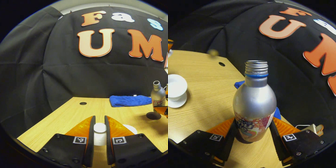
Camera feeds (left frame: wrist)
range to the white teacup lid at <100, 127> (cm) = 9.1
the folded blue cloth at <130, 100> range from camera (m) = 0.459
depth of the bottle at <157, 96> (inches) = 6.4
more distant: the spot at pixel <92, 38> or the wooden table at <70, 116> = spot at pixel <92, 38>
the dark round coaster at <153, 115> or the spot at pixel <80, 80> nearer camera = dark round coaster at <153, 115>
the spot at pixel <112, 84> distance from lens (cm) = 59.5
